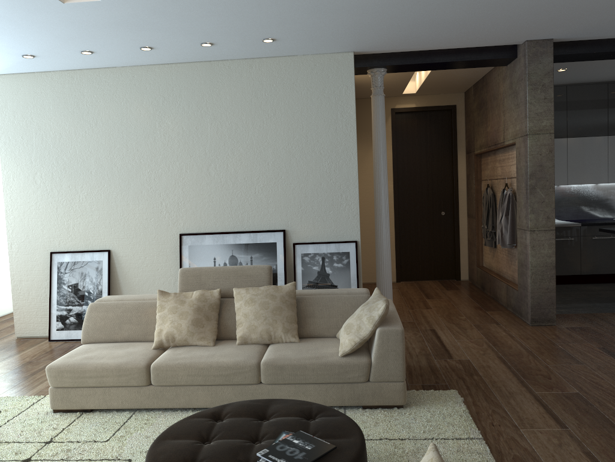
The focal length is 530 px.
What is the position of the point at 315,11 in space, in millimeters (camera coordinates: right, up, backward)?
(66, 1788, -4349)

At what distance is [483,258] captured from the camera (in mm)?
8023

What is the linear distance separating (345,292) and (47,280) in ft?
12.1

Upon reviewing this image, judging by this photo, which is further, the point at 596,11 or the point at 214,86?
the point at 214,86

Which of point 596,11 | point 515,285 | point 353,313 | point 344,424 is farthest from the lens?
point 515,285

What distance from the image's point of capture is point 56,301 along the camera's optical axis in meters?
5.99

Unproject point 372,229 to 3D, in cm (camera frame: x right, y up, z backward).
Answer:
(105, 2, -869)

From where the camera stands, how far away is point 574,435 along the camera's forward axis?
3.21 metres

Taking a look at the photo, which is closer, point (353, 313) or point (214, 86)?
point (353, 313)

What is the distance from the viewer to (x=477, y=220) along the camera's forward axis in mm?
8023

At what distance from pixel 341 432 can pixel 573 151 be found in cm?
710

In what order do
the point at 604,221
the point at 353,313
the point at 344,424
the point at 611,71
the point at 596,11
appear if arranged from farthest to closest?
1. the point at 604,221
2. the point at 611,71
3. the point at 596,11
4. the point at 353,313
5. the point at 344,424

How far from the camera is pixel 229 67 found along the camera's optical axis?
5.76m

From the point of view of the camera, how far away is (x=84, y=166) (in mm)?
5960

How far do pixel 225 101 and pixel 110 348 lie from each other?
115 inches

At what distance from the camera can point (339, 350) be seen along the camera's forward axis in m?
3.82

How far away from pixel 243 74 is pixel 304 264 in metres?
2.15

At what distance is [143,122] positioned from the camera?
5.87 meters

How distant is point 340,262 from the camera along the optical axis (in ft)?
18.9

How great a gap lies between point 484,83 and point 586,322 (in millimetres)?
3360

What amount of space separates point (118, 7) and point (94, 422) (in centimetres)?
304

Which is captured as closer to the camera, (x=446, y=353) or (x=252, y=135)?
(x=446, y=353)

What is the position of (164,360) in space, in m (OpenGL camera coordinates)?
(-1.02, -0.93, -3.81)
